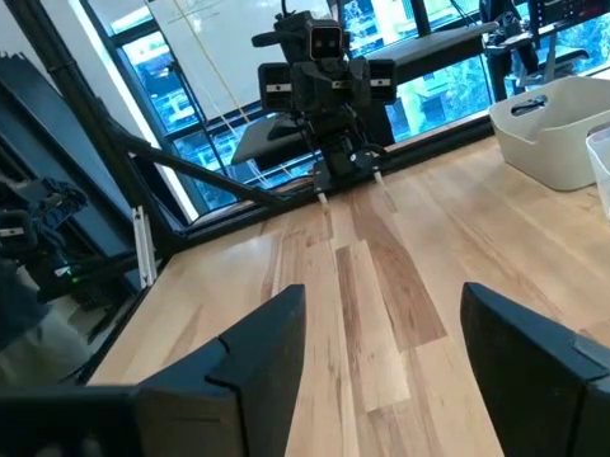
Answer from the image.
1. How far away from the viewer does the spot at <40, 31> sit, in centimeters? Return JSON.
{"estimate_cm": 66.6}
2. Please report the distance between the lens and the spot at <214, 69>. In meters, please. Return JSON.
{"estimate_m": 3.125}
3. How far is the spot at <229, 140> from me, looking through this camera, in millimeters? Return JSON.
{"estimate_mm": 3412}
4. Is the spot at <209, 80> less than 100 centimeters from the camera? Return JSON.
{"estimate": false}
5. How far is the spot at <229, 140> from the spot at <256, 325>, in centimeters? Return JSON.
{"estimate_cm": 346.1}
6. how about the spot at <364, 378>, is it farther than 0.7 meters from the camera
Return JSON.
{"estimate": false}
